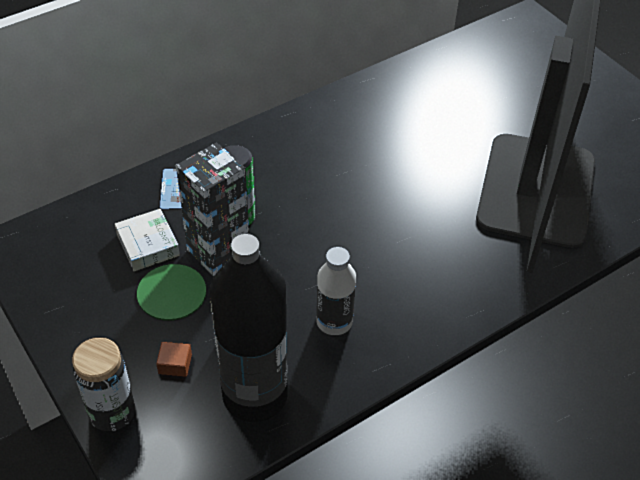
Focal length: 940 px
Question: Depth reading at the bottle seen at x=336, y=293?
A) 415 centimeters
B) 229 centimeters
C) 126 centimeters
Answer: C

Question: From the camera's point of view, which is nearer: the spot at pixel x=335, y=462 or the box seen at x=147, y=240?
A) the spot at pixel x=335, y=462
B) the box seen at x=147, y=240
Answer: B

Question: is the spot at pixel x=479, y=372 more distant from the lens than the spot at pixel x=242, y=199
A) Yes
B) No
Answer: A

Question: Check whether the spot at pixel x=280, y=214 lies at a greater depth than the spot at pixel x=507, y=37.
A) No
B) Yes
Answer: A

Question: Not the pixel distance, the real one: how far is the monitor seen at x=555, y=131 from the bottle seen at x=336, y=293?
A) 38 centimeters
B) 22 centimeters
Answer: A

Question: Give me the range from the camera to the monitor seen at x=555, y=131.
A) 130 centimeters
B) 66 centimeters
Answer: A

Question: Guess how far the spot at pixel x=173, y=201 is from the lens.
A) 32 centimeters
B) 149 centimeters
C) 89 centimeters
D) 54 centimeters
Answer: B

